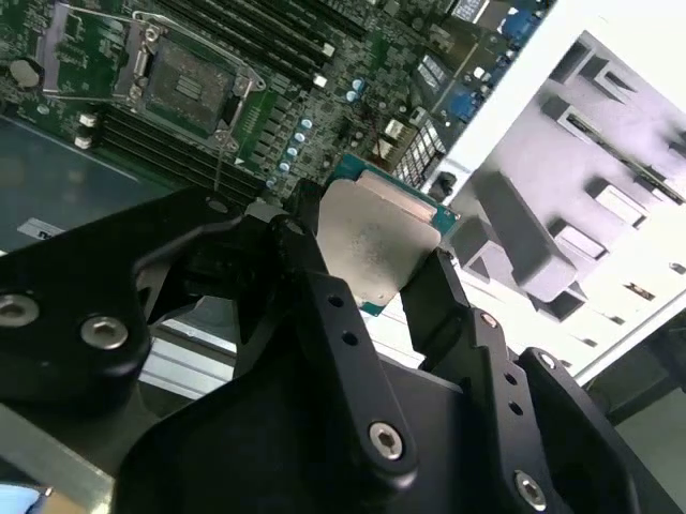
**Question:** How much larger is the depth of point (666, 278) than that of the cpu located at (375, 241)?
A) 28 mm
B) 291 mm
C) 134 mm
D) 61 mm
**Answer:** B) 291 mm

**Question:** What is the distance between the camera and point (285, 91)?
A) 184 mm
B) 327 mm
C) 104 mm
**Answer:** B) 327 mm

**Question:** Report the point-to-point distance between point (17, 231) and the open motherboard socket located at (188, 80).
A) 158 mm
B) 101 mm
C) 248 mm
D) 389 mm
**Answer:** A) 158 mm

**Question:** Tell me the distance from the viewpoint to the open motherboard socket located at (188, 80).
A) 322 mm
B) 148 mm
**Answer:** A) 322 mm

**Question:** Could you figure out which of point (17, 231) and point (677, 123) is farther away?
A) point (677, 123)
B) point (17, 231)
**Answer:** A) point (677, 123)

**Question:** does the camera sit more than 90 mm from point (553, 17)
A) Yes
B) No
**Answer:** A) Yes

